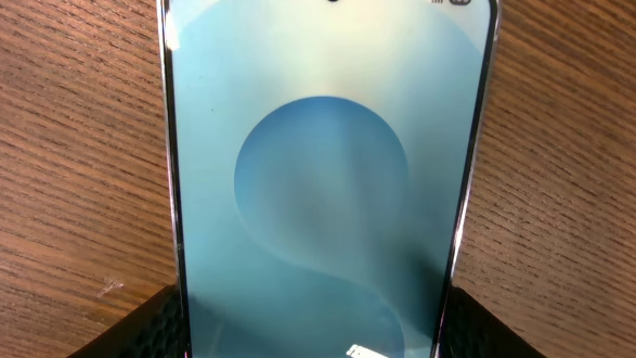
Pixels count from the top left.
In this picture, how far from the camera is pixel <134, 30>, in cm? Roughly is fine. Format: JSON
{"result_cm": 8}

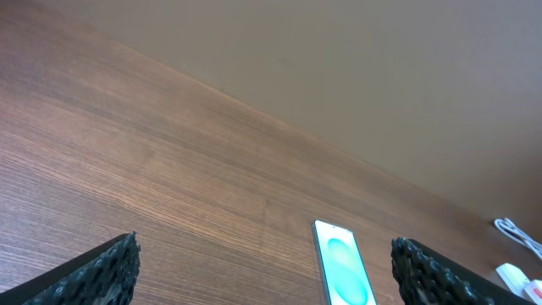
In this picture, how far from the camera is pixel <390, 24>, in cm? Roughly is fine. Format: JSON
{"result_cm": 52}

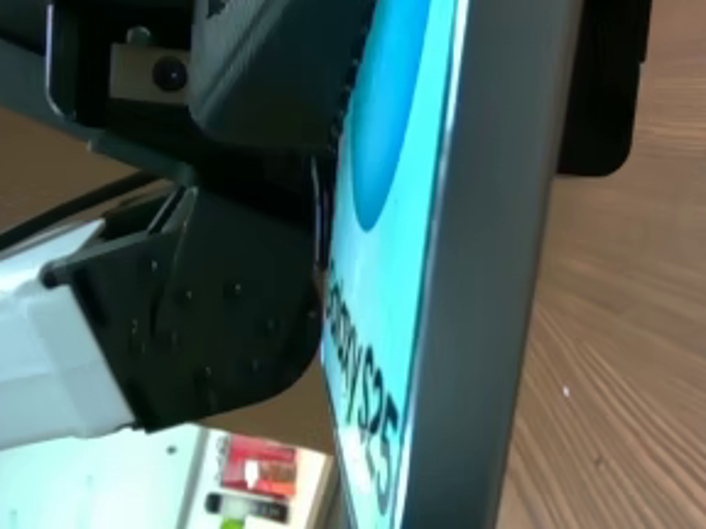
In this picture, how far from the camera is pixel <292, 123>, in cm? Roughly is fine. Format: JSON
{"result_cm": 11}

